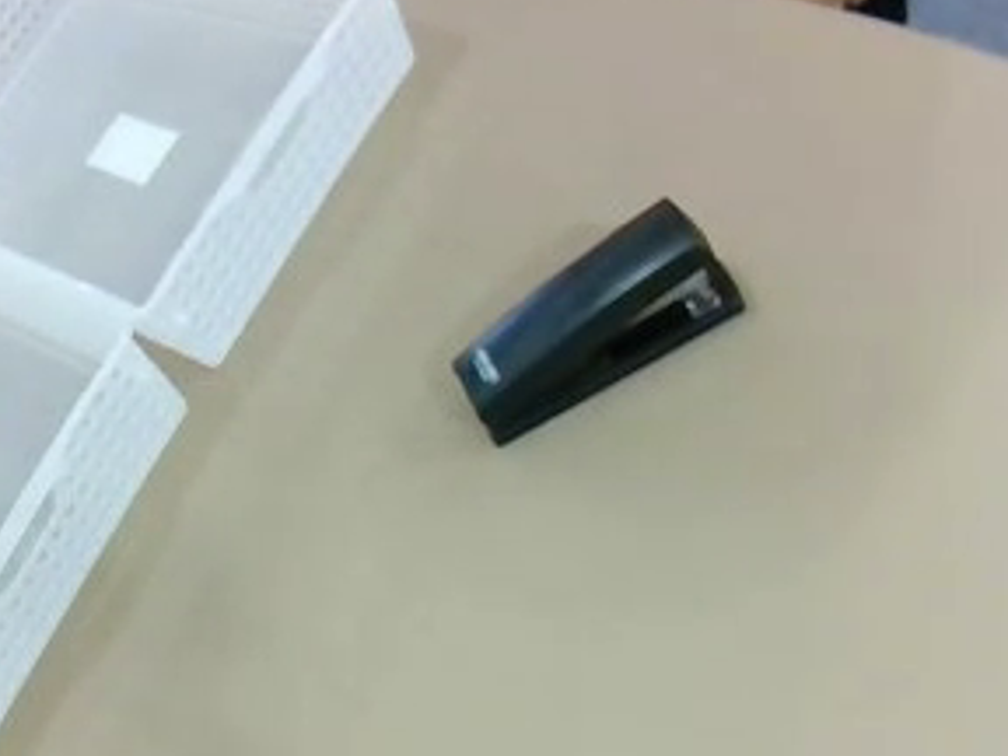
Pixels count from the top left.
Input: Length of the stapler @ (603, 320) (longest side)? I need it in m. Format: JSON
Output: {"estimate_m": 0.111}
